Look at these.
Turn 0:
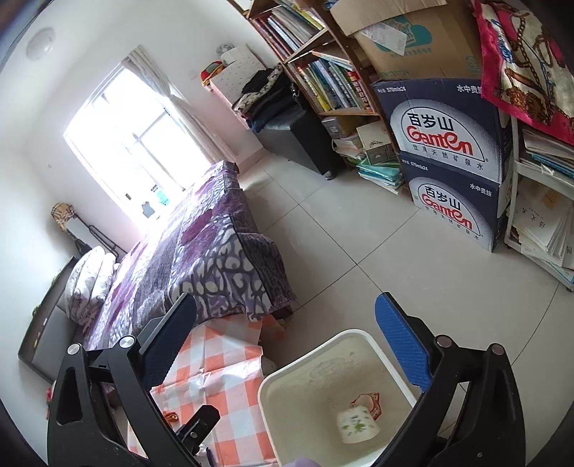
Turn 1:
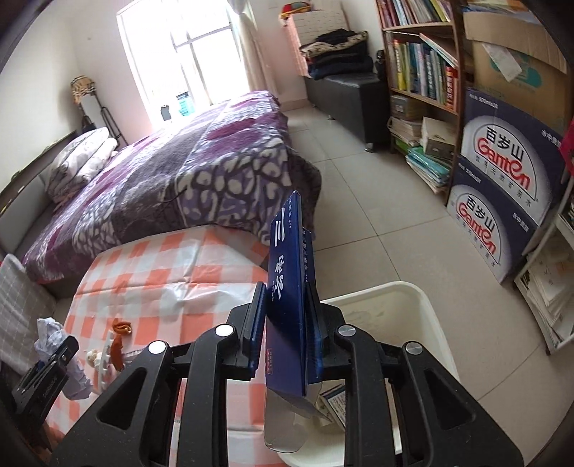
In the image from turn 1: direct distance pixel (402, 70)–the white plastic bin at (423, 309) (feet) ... 3.1
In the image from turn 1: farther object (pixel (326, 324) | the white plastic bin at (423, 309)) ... white plastic bin at (423, 309)
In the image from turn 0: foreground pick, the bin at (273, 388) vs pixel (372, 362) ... bin at (273, 388)
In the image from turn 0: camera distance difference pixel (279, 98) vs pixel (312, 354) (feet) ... 3.7
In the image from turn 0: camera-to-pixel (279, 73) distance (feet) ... 4.5
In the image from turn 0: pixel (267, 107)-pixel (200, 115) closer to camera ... pixel (267, 107)
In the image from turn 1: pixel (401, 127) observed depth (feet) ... 2.7
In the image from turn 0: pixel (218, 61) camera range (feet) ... 4.8
